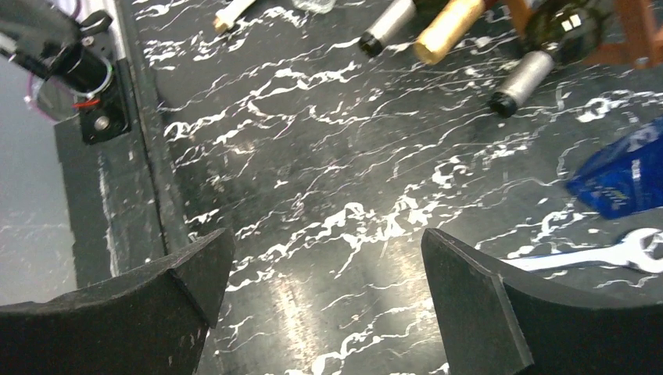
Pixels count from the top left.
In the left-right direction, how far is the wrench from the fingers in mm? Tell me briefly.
318 mm right, roughly.
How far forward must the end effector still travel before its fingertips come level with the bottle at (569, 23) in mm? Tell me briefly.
Still 255 mm.
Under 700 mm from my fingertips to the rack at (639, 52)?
Yes
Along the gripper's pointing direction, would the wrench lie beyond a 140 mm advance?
No
